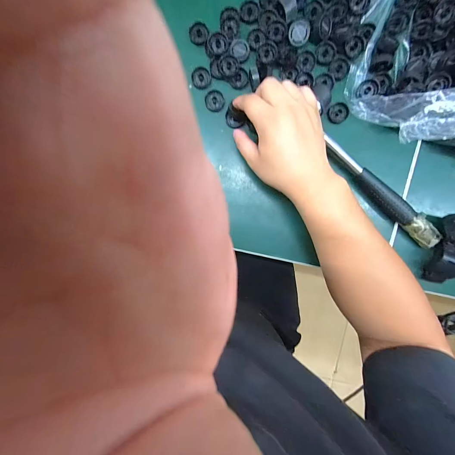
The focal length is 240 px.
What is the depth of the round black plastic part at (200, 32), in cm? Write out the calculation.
Opposite edges: (199, 21), (199, 46)
Real span ≈ 3.1 cm
Span in the image = 46 − 21 = 25 px
Depth = focal length × real span / span in the image = 240 × 3.1 / 25 = 29.8 cm
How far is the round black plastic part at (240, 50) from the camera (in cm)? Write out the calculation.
Opposite edges: (239, 38), (239, 62)
Real span ≈ 3.0 cm
Span in the image = 62 − 38 = 24 px
Depth = focal length × real span / span in the image = 240 × 3.0 / 24 = 30.0 cm
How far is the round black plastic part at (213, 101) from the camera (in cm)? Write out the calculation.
Opposite edges: (215, 89), (215, 112)
Real span ≈ 3.0 cm
Span in the image = 112 − 89 = 23 px
Depth = focal length × real span / span in the image = 240 × 3.0 / 23 = 31.3 cm
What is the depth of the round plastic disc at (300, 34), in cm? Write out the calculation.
Opposite edges: (299, 19), (299, 47)
Real span ≈ 3.5 cm
Span in the image = 47 − 19 = 28 px
Depth = focal length × real span / span in the image = 240 × 3.5 / 28 = 30.0 cm
